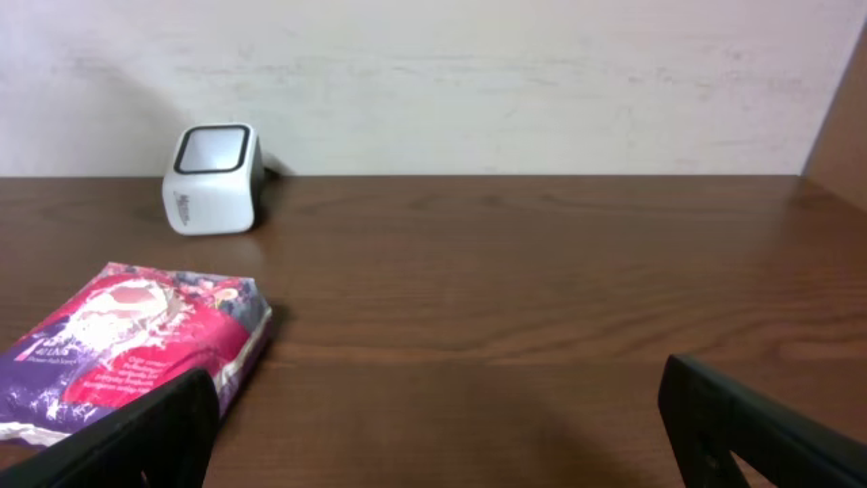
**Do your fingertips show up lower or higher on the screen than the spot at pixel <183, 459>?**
Higher

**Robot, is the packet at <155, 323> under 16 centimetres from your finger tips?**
No

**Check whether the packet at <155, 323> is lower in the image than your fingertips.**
No

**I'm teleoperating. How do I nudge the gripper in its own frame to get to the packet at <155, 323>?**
Left: 16.4 centimetres, down: 8.1 centimetres, forward: 14.3 centimetres

